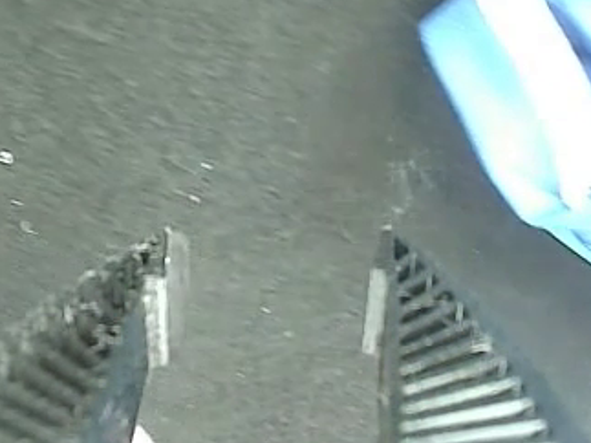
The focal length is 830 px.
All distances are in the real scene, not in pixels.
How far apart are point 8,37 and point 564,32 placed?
5.15 inches

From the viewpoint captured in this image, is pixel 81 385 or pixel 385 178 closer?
pixel 81 385

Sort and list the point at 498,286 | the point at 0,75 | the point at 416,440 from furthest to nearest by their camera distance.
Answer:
1. the point at 498,286
2. the point at 0,75
3. the point at 416,440

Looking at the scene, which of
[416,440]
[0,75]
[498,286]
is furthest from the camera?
[498,286]

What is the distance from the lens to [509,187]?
18.6 centimetres

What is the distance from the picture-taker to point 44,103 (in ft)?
0.700

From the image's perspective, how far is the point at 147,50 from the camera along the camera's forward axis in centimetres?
20.5

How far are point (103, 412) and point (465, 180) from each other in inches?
6.02

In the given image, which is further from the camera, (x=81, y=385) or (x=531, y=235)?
(x=531, y=235)

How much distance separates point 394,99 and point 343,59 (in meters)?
0.018

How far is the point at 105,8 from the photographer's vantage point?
199 millimetres

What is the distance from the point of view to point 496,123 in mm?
181

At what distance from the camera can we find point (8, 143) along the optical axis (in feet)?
0.722

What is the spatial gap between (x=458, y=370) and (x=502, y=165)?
0.090m

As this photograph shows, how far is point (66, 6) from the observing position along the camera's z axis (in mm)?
198

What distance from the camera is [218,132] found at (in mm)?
220

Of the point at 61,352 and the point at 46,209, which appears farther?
the point at 46,209

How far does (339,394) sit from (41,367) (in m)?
0.184

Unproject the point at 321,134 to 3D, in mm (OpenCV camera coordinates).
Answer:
(7, -23, 222)

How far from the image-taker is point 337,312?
10.14 inches

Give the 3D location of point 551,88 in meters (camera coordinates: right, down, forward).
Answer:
(0.052, -0.027, 0.174)

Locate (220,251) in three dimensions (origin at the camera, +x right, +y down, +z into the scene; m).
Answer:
(-0.022, 0.009, 0.242)
